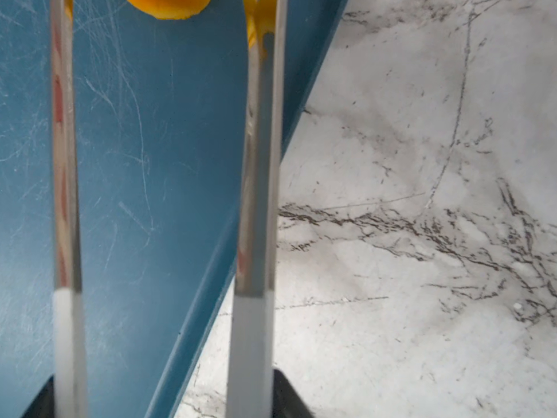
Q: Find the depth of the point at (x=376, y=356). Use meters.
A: 0.238 m.
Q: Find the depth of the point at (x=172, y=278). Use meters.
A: 0.190 m.
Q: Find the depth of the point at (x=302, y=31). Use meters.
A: 0.191 m.
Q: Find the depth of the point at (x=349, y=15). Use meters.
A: 0.202 m.
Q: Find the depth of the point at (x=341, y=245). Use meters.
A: 0.221 m.
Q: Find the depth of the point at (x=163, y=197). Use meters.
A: 0.182 m.
